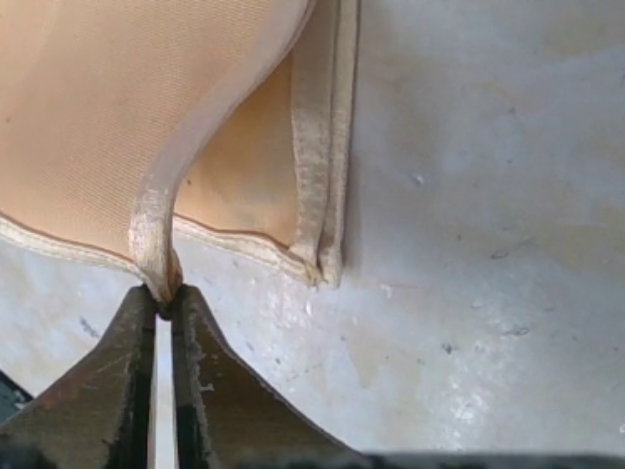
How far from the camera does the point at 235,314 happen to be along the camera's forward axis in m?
0.20

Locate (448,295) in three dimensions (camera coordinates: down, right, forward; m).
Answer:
(0.012, 0.027, 0.157)

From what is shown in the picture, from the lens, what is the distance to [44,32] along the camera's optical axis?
0.603 feet

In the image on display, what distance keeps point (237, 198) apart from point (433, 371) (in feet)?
0.20

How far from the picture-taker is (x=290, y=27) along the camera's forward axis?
138 millimetres

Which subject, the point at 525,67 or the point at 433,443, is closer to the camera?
the point at 525,67

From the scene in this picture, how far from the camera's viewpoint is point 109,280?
23.2 centimetres

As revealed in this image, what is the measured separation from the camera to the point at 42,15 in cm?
18.0

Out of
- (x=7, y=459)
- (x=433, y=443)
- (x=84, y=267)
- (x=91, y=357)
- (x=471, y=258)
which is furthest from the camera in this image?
(x=84, y=267)

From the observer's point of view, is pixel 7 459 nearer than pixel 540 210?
Yes

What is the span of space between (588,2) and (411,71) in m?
0.03

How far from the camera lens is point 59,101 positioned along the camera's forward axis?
193mm

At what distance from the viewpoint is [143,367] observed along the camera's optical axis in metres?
0.10

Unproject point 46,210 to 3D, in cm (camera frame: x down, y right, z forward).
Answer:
(-0.8, -8.5, 22.1)

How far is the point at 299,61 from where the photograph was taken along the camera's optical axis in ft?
0.48

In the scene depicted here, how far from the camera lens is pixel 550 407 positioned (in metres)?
0.16

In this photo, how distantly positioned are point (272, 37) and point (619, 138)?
6.3cm

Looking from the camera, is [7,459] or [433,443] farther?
[433,443]

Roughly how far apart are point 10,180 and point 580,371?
17.2 centimetres

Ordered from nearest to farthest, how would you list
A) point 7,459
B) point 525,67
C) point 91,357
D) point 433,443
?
point 7,459 < point 91,357 < point 525,67 < point 433,443

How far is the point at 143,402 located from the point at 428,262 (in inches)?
3.30

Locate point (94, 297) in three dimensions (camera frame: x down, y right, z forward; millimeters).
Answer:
(22, -76, 244)

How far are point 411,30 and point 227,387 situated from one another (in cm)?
7.3
